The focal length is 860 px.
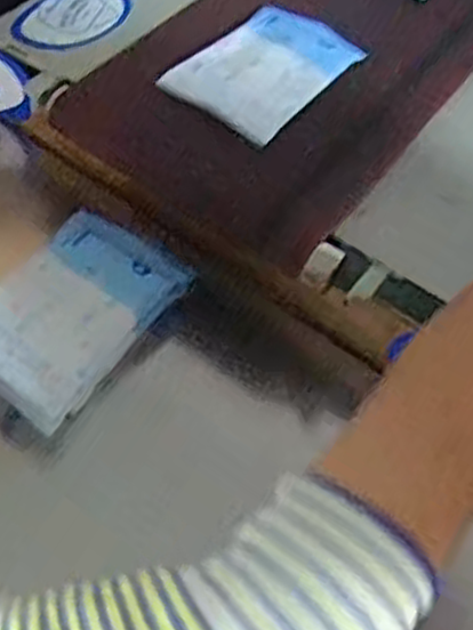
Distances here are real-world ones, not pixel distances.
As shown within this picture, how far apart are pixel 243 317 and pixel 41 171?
0.658 ft

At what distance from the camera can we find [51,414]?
48.5cm

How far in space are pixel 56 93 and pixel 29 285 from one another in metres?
0.140

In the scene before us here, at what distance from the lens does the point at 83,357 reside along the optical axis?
499mm

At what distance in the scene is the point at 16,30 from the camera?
23.07 inches

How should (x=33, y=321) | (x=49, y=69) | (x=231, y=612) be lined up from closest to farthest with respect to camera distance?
(x=231, y=612), (x=33, y=321), (x=49, y=69)

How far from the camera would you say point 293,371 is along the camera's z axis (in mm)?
613

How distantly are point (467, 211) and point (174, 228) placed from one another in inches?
7.83

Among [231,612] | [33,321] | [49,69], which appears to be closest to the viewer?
[231,612]

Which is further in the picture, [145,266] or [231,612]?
[145,266]

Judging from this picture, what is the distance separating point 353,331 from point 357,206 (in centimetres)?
8.2

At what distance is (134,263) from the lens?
0.537 metres

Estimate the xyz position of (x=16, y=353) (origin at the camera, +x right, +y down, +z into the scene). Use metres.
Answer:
(-0.124, 0.021, 0.487)

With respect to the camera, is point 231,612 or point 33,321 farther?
point 33,321

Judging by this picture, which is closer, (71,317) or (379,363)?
(71,317)

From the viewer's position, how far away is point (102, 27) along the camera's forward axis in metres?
0.600

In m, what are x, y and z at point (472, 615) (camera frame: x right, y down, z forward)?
(0.127, 0.161, 0.507)

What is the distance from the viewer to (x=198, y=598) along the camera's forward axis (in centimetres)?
27.0

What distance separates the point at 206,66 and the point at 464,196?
0.189 metres

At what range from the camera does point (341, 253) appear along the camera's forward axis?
0.514 metres

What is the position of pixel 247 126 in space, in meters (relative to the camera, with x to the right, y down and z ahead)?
(0.007, -0.123, 0.552)

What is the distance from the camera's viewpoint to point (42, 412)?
48.4 cm

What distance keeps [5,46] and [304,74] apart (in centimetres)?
21.4
